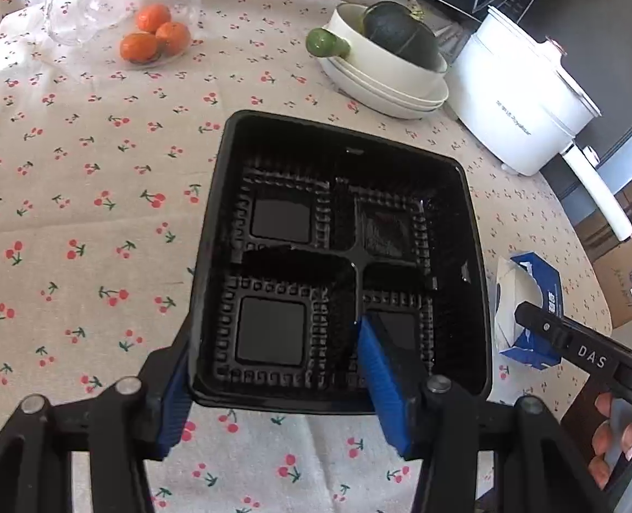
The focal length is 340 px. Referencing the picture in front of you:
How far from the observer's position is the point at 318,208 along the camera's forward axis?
0.468 feet

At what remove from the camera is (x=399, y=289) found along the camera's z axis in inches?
5.58

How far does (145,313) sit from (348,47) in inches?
11.95

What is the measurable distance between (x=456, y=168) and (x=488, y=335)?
0.256 ft

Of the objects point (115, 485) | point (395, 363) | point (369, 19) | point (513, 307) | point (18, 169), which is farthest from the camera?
point (369, 19)

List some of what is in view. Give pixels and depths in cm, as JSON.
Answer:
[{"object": "black plastic tray", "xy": [340, 155], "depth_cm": 14.3}, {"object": "box", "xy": [531, 285], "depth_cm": 23.5}]

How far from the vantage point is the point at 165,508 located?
0.426 ft

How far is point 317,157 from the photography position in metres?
0.142

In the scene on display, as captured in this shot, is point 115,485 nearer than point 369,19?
Yes

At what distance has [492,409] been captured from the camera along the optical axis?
7.4 cm

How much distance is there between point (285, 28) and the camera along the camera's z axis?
0.381m

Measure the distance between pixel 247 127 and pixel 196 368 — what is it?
0.096 m

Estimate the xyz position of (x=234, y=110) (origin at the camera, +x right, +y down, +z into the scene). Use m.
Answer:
(-0.072, -0.132, 0.277)

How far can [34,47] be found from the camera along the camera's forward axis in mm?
211

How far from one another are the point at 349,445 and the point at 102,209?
8.70 inches

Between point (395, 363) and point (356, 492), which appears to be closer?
point (395, 363)

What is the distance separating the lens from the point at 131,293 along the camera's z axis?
178 mm

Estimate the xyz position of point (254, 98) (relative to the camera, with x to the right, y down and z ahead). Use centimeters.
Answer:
(-5.7, -15.2, 29.5)
